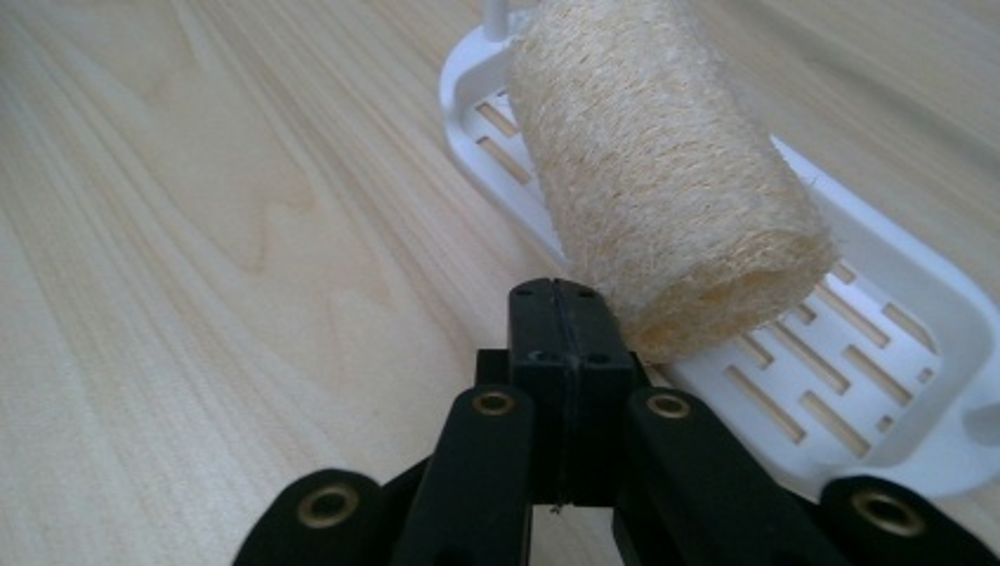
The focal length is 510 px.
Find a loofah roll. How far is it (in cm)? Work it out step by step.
Position in the image: (666, 187)
Edges: (557, 225), (739, 107)
Span in pixels = √((739 - 557)² + (225 - 107)²) = 217 px
Actual span ≈ 4.4 cm
Depth = focal length × actual span / span in pixels = 510 × 4.4 / 217 = 10.3 cm
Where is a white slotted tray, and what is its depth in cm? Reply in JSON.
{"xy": [873, 354], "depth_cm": 12.7}
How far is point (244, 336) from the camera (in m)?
0.132
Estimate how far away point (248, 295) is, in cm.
13.7
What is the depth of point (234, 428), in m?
0.122
